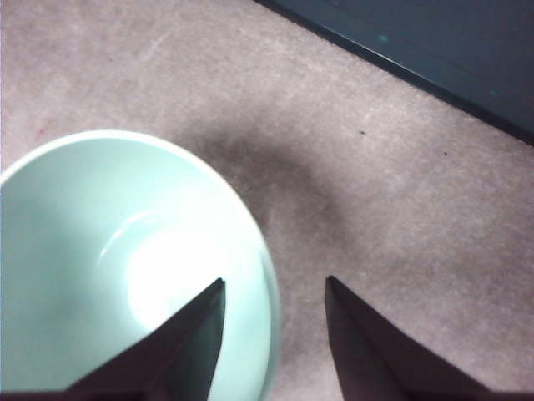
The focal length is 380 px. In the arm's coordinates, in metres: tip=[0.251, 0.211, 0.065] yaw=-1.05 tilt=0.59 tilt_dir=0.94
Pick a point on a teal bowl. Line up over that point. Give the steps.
Teal bowl: at (121, 225)
Spot straight below the gripper: (276, 289)
Error right in the picture ≈ -0.077 m
Error up in the picture ≈ 0.025 m
Picture right, in the arm's axes = (cos(yaw), sin(yaw)) = (cos(-1.05), sin(-1.05)) = (0.498, -0.867)
Picture up, in the arm's axes = (-sin(yaw), cos(yaw)) = (0.867, 0.498)
Move = error right · picture right + error up · picture up = -0.077 · (0.498, -0.867) + 0.025 · (0.867, 0.498) = (-0.017, 0.079) m
Target = tip + move = (0.251, 0.211) + (-0.017, 0.079) = (0.234, 0.290) m
Distance to move = √((-0.017)² + 0.079²) = 0.081 m
Already lined up (within 0.02 m)? 0.081 ≥ 0.02, so no
